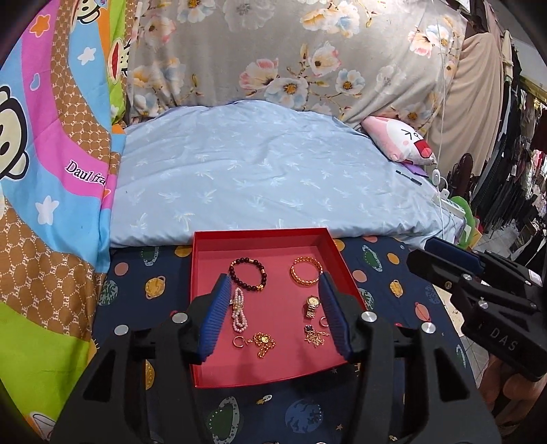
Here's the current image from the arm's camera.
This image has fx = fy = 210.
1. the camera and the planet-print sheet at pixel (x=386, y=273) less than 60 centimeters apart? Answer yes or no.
yes
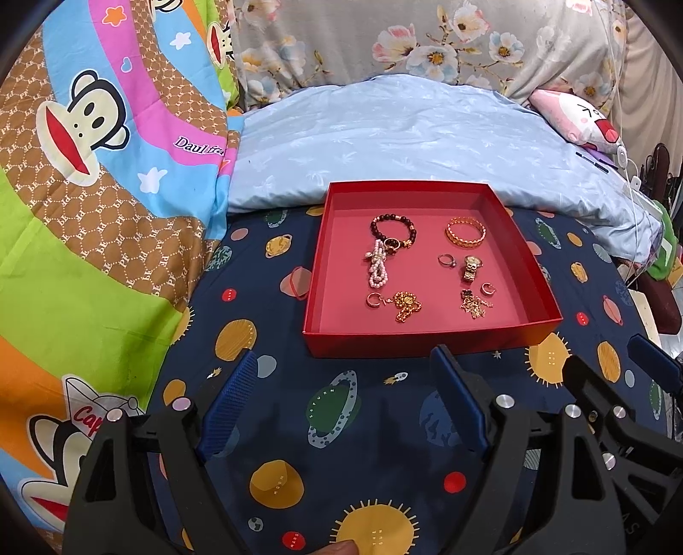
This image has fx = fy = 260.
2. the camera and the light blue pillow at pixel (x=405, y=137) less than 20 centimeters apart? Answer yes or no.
no
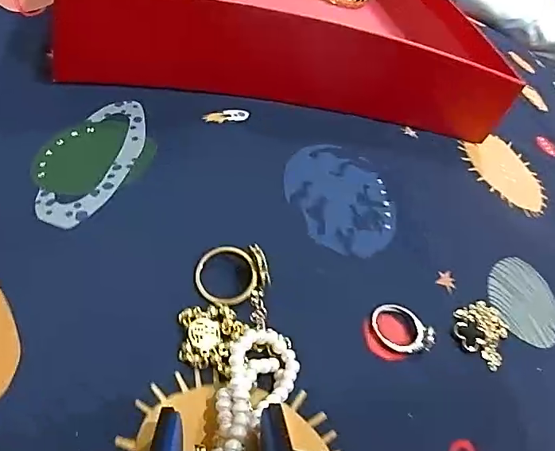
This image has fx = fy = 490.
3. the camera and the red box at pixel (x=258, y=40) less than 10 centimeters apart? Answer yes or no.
no
